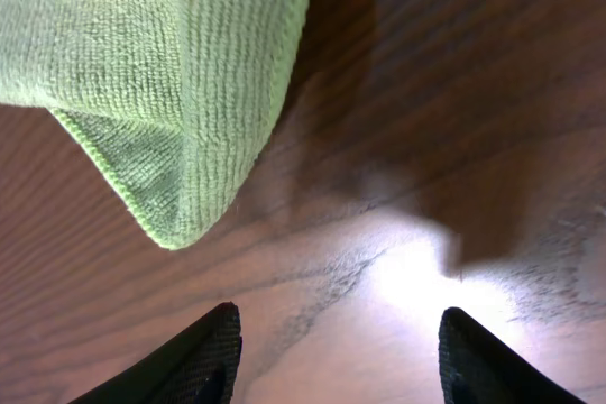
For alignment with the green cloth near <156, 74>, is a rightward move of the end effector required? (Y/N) N.
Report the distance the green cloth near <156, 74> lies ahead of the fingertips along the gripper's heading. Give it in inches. Around 1.4 in.
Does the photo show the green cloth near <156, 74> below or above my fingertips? Above.
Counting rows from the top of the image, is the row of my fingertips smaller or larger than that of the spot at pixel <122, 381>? Smaller.
